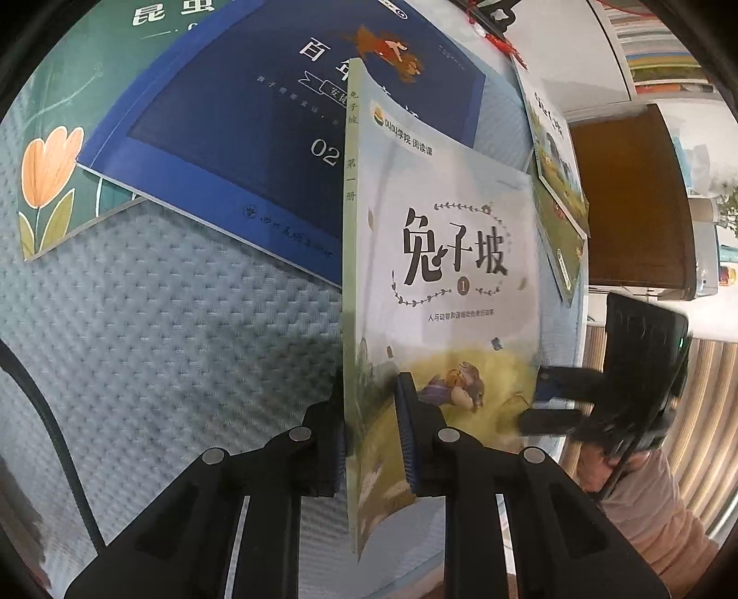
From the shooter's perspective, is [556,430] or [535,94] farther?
[535,94]

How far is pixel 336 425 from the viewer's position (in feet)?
0.304

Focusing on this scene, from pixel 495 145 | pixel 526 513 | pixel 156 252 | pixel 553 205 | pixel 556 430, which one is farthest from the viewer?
pixel 553 205

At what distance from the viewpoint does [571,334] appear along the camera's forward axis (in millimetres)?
291

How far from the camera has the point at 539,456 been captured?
0.067 metres

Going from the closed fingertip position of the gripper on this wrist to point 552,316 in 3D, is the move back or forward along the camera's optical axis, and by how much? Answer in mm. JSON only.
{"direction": "forward", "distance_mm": 105}

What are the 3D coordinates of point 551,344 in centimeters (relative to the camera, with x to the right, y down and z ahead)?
(18.6, 3.8, 24.0)

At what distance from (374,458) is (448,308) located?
3.59 inches

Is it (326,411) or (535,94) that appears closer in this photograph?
(326,411)

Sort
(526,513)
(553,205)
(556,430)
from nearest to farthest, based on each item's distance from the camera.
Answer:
(526,513), (556,430), (553,205)

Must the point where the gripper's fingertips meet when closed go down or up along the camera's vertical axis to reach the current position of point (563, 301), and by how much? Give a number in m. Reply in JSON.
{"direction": "up", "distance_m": 0.041}

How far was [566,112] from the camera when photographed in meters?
0.368

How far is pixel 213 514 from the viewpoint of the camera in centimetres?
5.1

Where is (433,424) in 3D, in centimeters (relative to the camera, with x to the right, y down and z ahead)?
(2.4, 4.2, 9.3)

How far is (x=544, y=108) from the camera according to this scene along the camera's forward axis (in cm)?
24.9

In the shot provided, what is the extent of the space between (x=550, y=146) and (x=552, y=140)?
2.3 centimetres

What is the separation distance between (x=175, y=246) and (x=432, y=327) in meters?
0.128

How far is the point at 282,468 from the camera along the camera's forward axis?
0.218ft

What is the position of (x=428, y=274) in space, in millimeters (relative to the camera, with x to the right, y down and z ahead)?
(33, -17, 149)

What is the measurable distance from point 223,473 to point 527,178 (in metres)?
0.275

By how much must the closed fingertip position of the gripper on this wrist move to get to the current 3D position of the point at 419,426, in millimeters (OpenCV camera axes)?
(19, 7, -38)

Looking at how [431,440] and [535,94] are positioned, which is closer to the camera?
[431,440]

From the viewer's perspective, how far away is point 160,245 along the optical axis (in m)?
0.076

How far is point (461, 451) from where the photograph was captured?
0.074m

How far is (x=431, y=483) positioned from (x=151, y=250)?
0.380ft

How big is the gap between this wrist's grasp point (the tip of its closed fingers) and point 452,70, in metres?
0.217

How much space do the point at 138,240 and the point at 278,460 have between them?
0.084 meters
